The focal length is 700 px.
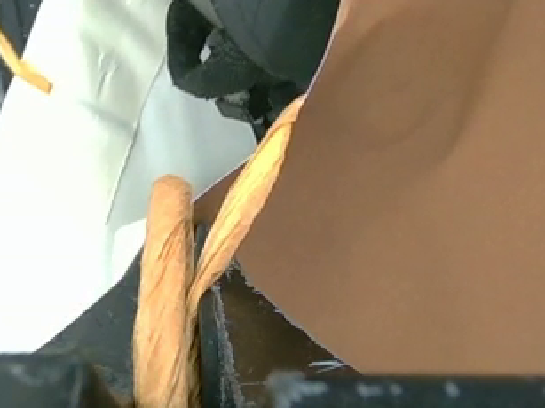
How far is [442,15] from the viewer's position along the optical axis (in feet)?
0.515

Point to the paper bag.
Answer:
[501,109]

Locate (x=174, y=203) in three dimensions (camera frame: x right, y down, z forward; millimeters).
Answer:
(-15, 0, 108)

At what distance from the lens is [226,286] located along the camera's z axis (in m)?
0.107

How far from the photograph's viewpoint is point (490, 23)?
0.173 metres

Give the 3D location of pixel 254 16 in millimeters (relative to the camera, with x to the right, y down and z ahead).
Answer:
(-4, -39, 143)

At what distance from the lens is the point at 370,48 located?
0.148 metres

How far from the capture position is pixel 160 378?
3.02 inches

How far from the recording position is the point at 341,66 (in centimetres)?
14.8

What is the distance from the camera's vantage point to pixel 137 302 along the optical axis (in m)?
0.099

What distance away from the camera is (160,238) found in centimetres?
10.4

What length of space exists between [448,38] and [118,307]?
0.104 meters
